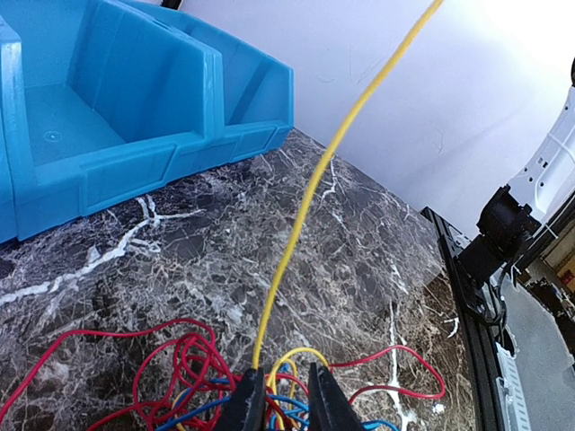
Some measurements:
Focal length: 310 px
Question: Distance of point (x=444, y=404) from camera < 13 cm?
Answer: No

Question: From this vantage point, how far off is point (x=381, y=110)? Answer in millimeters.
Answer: 562 mm.

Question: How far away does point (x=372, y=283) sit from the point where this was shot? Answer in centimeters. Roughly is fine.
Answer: Roughly 29 cm.

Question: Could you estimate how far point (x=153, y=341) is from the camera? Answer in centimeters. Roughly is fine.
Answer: About 14 cm from the camera.

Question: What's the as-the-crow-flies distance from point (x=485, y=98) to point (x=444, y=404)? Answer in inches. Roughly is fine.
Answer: Around 22 in, point to point.

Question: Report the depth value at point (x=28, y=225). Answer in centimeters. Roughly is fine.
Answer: Roughly 12 cm.

